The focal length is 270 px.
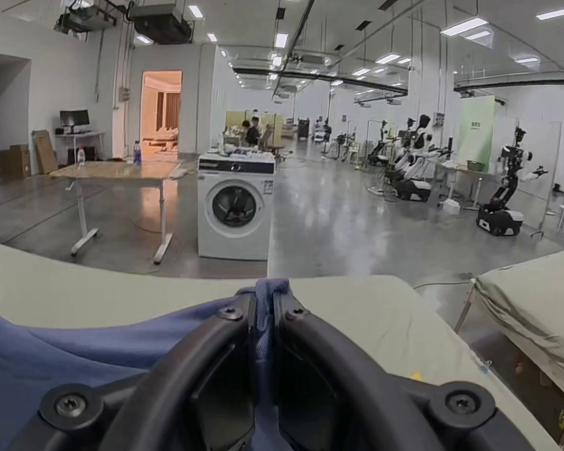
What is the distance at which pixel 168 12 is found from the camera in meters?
3.838

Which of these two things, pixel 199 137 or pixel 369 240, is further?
pixel 199 137

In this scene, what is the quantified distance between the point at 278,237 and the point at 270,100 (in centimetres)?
596.5

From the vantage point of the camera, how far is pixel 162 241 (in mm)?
2097

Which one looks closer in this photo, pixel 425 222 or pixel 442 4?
pixel 425 222

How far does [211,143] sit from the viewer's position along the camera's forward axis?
251.04 inches

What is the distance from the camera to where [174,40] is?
5.081 m

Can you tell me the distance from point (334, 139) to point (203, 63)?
4285 millimetres

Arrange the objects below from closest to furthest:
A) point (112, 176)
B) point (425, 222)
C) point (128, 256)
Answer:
point (112, 176)
point (128, 256)
point (425, 222)

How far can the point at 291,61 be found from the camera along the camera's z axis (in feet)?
23.359

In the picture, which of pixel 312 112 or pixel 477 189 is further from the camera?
pixel 312 112

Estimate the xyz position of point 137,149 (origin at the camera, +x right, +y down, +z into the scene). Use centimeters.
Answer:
(-119.1, -59.3, 192.4)

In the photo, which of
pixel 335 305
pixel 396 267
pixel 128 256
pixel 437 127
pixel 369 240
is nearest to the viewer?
pixel 335 305

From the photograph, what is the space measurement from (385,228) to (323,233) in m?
0.851

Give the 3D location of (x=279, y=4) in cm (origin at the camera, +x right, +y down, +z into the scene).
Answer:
(-1.0, -679.9, 634.2)

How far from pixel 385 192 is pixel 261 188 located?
3641mm

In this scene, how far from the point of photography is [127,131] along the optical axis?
5.945 m

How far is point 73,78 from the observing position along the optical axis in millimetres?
4202

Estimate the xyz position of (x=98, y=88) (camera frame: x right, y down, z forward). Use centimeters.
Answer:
(-447.5, -312.8, 485.5)

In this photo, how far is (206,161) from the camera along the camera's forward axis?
1879mm

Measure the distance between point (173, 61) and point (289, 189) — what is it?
454.6 cm

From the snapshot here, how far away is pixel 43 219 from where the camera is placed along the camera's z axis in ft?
7.432

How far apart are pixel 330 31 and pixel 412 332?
9.487 m
